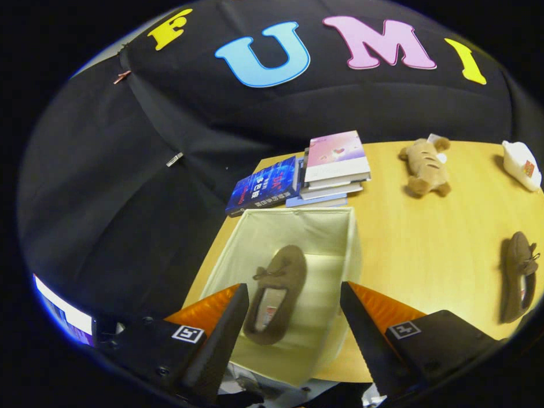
Measured point to point, the storage box at <322, 232> and the desk at <429, 240> are 23.2 cm apart.
The distance from the camera to the storage box at <322, 232> is 30.2 cm.
The depth of the surface at <244, 137> is 80.7 cm.
Depth-wise, the surface at <153, 196> exceeds the surface at <324, 212> by 47.6 cm.
Comparing the surface at <293, 334> with the surface at <386, 106>, the object at greater depth is the surface at <386, 106>.
From where the picture was taken, the desk at <429, 240> is about 27.8 cm away.
The segment joining the surface at <153, 196> and the surface at <324, 212> has a length of 77.8 cm.
Relative to the camera, the surface at <176, 180> sits at a depth of 83.9 cm.
